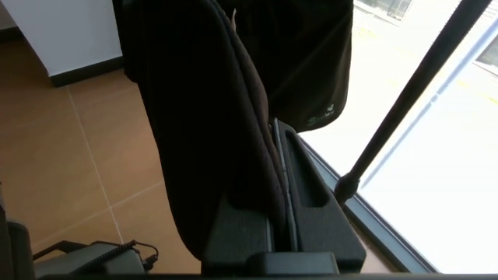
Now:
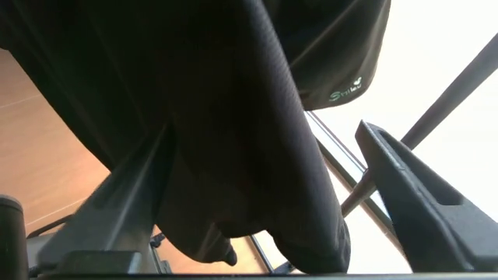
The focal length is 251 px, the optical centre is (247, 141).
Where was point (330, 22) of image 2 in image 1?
[304, 61]
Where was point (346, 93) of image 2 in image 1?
[321, 118]
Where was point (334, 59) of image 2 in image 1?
[309, 90]
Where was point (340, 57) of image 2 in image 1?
[314, 88]
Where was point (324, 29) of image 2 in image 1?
[300, 66]
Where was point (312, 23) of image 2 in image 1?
[289, 61]
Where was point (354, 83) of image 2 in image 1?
[327, 109]
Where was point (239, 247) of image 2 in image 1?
hidden
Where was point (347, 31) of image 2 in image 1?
[318, 67]
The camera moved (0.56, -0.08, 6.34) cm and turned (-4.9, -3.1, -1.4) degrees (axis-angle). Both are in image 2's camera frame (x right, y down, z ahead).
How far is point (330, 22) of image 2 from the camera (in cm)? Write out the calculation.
In image 1: (304, 61)
Lens distortion: small
Without the rotation = (304, 61) rotated by (4.9, 3.1, 1.4) degrees = (323, 37)
Shift in y = 37 − 22 = 15 px
Pixels from centre = 37 − 141 = -104 px
Depth = (focal length × move down − pixels from centre × move ahead) ÷ shift = (251 × (-0.08) − (-104) × 6.34) ÷ 15 = (-20.08 − (-659.36)) ÷ 15 = 639.28 ÷ 15 = 42.6 cm
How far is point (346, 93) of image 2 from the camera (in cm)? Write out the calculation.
In image 1: (321, 118)
Lens distortion: small
Without the rotation = (321, 118) rotated by (4.9, 3.1, 1.4) degrees = (338, 98)
Shift in x = 338 − 346 = -8 px, too small to triangulate
Estimated depth ≈ 54.7 cm
